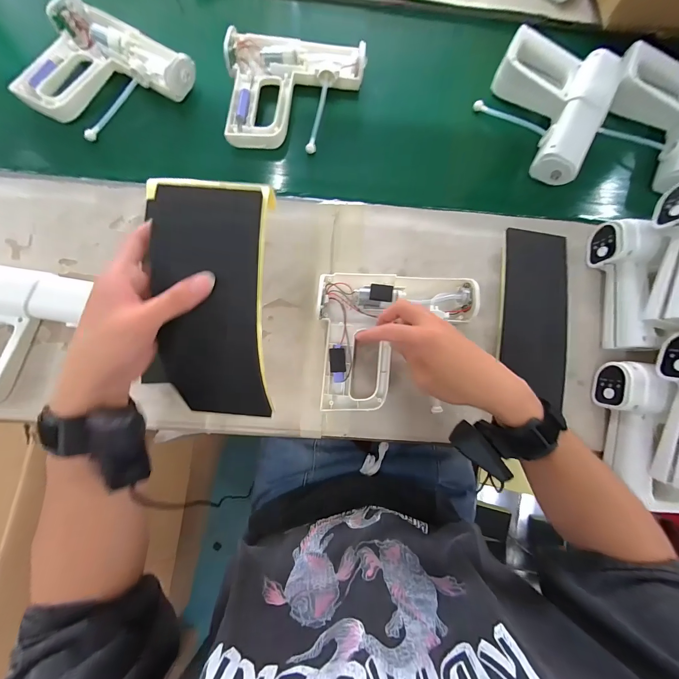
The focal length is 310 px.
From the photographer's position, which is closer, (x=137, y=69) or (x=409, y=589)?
(x=409, y=589)

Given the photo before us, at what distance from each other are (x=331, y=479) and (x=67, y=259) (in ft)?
1.685

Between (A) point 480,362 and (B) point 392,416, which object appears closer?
(A) point 480,362

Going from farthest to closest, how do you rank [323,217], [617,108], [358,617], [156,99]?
[617,108] > [156,99] > [323,217] > [358,617]

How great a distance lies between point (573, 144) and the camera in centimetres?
46.7

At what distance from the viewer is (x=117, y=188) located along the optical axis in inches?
18.27

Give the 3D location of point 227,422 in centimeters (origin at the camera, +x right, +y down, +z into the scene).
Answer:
(-15.0, 11.1, 42.0)

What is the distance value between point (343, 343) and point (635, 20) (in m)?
0.712

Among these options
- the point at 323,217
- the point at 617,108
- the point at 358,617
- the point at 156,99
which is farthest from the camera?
the point at 617,108

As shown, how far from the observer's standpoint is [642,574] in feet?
0.896

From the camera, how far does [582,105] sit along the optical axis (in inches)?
18.81

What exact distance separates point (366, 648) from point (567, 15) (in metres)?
0.950

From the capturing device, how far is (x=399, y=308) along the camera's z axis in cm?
33.8

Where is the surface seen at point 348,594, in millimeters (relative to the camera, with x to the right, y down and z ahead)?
(9, 233, 288)

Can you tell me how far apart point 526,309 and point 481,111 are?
34.5 cm

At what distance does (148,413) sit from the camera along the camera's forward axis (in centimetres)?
41.4

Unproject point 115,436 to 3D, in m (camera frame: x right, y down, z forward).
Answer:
(-0.165, 0.071, 0.231)

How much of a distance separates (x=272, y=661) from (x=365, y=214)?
49.5 centimetres

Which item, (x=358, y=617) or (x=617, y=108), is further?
(x=617, y=108)

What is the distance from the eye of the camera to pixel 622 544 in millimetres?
291

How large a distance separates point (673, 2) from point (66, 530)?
1.033m

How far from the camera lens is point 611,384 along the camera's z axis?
41.7 centimetres

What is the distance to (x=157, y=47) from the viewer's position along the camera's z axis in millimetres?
510
